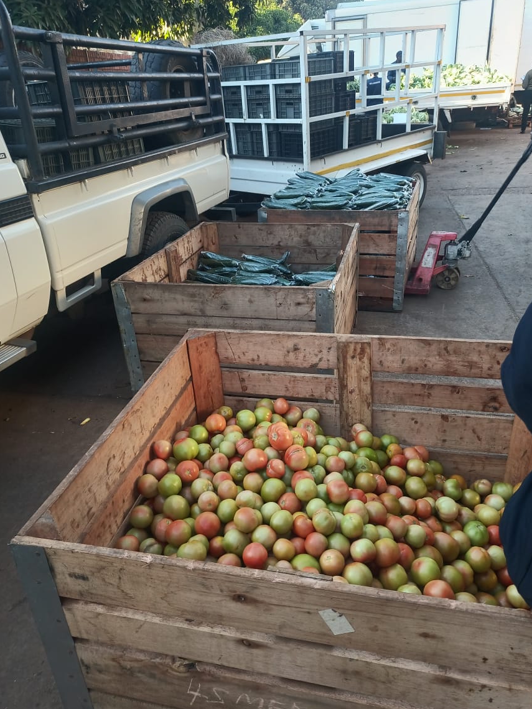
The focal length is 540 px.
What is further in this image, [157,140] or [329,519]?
[157,140]

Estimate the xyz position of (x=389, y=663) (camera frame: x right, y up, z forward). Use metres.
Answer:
(0.38, -0.94, 1.63)

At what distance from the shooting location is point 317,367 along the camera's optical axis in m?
3.15

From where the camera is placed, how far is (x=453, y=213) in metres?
10.3

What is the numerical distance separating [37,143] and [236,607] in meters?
3.60

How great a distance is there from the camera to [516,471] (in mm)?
2842

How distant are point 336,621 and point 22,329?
11.1ft

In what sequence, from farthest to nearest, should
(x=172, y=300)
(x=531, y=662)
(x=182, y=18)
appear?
(x=182, y=18)
(x=172, y=300)
(x=531, y=662)

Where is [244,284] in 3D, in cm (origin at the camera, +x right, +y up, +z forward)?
(-18, 57, 438)

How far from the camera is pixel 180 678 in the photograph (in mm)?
1865

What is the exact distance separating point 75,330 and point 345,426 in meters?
4.27

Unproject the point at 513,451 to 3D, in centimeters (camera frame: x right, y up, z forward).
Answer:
(131, -52, 284)

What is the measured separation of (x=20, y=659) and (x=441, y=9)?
23.1 m

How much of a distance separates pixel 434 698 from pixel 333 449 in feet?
4.59

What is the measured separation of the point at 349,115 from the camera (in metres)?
8.09

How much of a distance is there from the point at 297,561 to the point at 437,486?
1.06 metres

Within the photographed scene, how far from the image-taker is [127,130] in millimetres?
5447

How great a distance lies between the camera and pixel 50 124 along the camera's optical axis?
449 centimetres

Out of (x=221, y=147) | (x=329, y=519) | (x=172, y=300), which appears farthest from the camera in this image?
(x=221, y=147)

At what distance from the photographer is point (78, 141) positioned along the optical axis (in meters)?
4.35

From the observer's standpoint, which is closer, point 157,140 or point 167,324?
point 167,324

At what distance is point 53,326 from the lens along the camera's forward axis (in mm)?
6513
